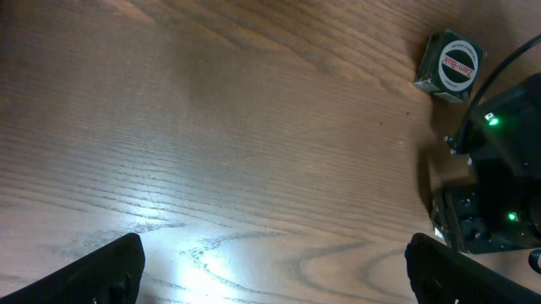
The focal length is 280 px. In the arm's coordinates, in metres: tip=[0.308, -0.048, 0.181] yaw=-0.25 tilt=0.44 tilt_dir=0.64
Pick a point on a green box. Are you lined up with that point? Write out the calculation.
Green box: at (453, 57)
Where the gripper would land: (217, 164)
Offset right in the image ~ 0.260 m
Offset up in the image ~ 0.117 m
Image right, in the arm's axes = (cos(yaw), sin(yaw)) = (cos(-0.25), sin(-0.25)) = (0.969, -0.247)
Image up, in the arm's axes = (-sin(yaw), cos(yaw)) = (0.247, 0.969)
Move = offset right * image right + offset up * image up = 0.260 * (0.969, -0.247) + 0.117 * (0.247, 0.969) = (0.281, 0.049) m
Goal = tip + move = (0.308, -0.048) + (0.281, 0.049) = (0.589, 0.001) m
Distance to move = sqrt(0.281**2 + 0.049**2) = 0.285 m
Lined up (within 0.02 m)? 0.285 >= 0.02, so no
